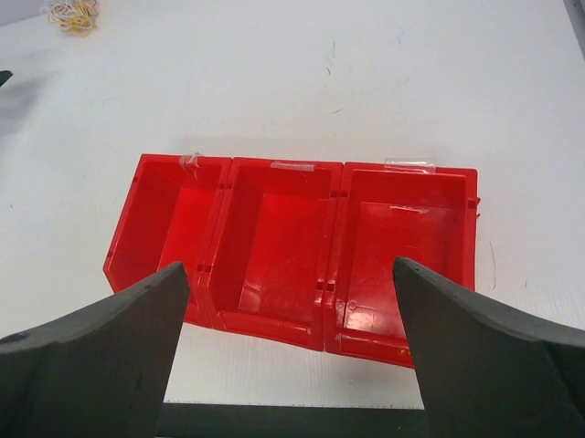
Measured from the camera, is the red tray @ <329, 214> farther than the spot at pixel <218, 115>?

No

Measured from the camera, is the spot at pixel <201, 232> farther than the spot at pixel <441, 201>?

Yes

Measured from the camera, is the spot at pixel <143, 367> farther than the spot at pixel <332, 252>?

No

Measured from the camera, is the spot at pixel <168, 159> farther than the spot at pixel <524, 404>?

Yes

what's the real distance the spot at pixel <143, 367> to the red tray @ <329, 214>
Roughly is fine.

Approx. 0.25 metres

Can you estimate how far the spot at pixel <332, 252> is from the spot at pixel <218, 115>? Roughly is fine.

Approx. 0.30 metres

